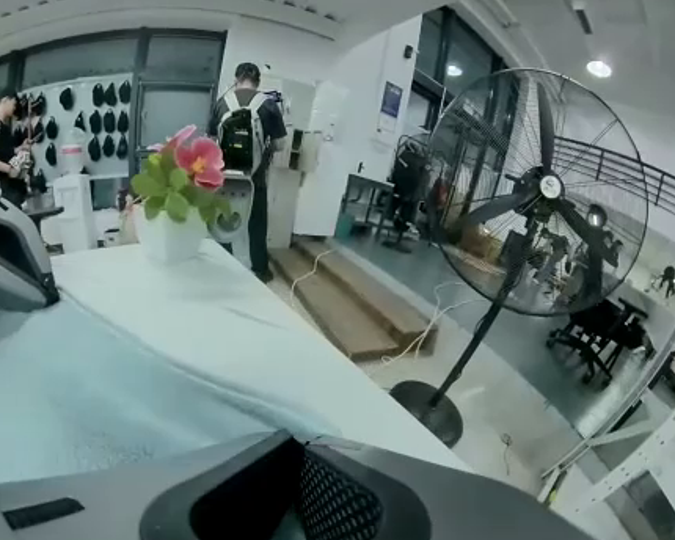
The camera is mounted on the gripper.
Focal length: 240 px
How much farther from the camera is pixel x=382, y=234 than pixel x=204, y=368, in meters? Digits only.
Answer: 3.43
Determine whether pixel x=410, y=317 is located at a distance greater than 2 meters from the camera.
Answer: no
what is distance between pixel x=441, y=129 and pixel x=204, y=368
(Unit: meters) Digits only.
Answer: 4.96
